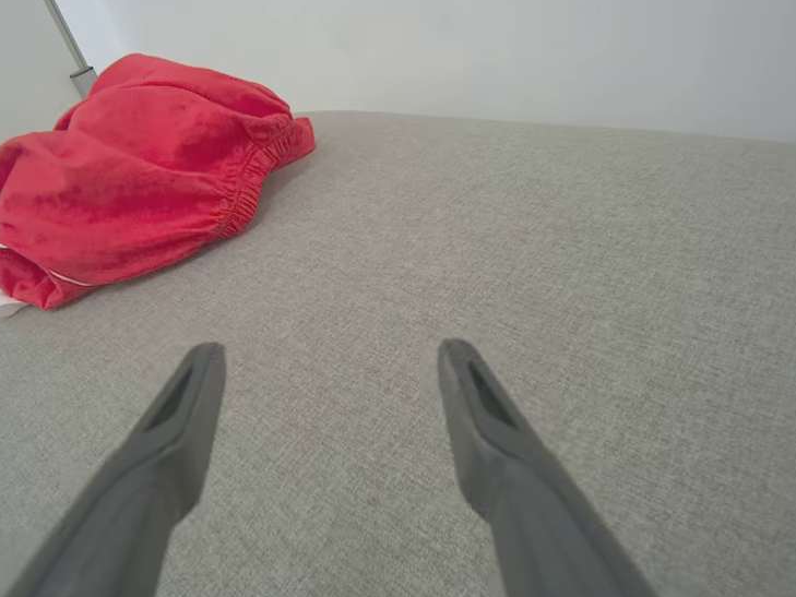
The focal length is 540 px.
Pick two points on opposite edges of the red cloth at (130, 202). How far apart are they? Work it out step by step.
Physical size: about 11.7 cm
Edge pixels: (66, 114), (174, 262)
Apparent size = sqrt((174 - 66)^2 + (262 - 114)^2) = 183 px
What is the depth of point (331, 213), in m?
0.319
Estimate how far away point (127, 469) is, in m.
0.078
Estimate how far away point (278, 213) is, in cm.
34.0
